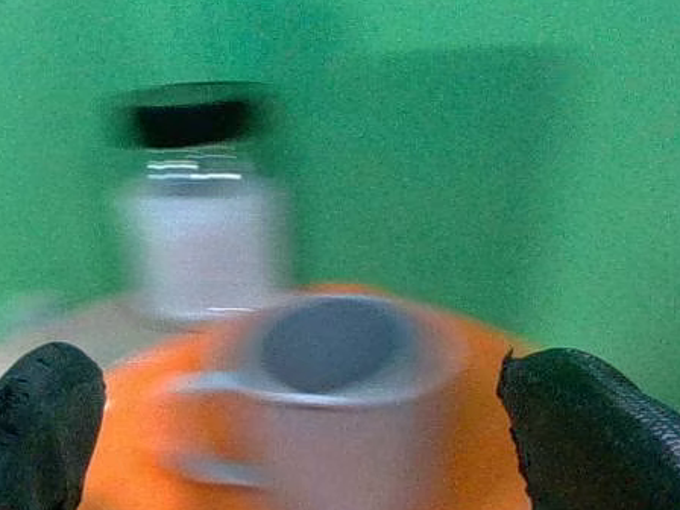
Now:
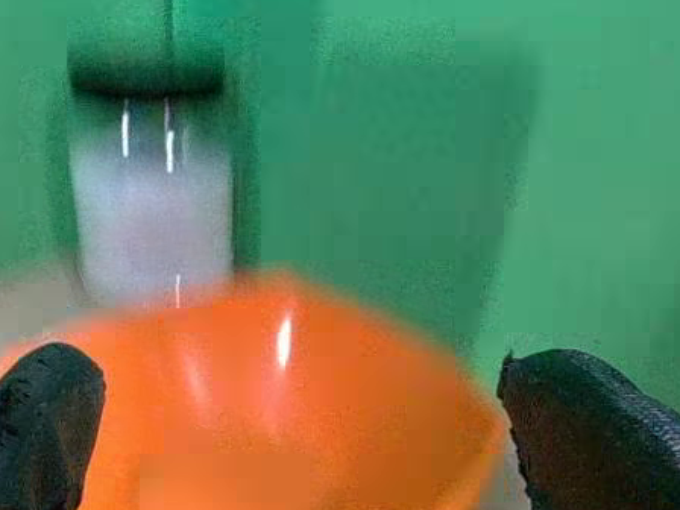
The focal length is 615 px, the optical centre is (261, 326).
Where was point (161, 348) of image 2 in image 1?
hidden
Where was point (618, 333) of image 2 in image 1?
[670, 307]
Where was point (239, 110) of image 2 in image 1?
[276, 138]
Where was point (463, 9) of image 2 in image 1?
[487, 23]
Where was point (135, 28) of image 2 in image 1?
[171, 74]
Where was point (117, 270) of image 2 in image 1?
[176, 299]
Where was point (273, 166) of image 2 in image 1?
[313, 187]
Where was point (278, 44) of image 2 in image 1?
[309, 74]
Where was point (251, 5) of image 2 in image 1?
[280, 41]
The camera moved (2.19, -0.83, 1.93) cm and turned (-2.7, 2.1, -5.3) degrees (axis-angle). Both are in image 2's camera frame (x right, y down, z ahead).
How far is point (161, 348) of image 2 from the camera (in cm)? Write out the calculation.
Same point in image 1: hidden, so can't triangulate
Estimated depth ≈ 29.2 cm
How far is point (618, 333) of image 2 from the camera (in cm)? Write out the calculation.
Same point in image 1: (670, 307)
Lens distortion: small
With the camera's turn undone = (670, 307) rotated by (2.7, -2.1, 5.3) degrees = (640, 315)
Parallax in x = 640 - 618 = 22 px
Pixels from centre = 640 - 261 = 379 px
Depth = (focal length * move right - pixels from centre * move ahead) / parallax = (615 * 2.19 - 379 * 1.93) / 22 = (1346.85 - 731.47) / 22 = 615.38 / 22 = 28.0 cm
